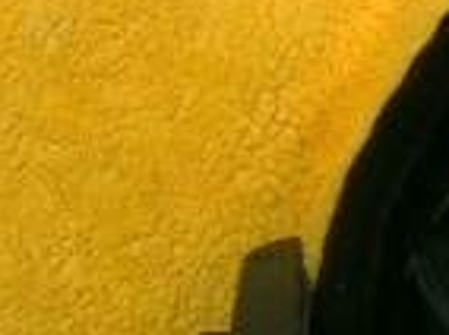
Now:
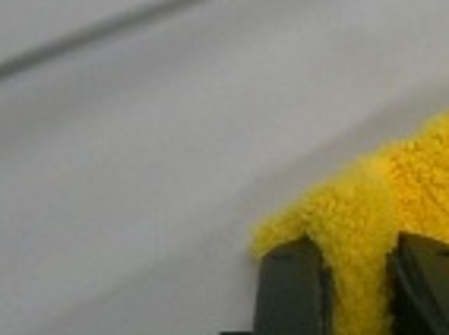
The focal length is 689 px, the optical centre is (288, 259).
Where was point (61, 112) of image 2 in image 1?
out of view
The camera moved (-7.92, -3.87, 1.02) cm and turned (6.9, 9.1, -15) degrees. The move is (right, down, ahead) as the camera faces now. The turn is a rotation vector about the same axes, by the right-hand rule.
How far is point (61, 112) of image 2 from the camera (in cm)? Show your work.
In image 1: out of view, so can't triangulate
Depth ≈ 12.3 cm
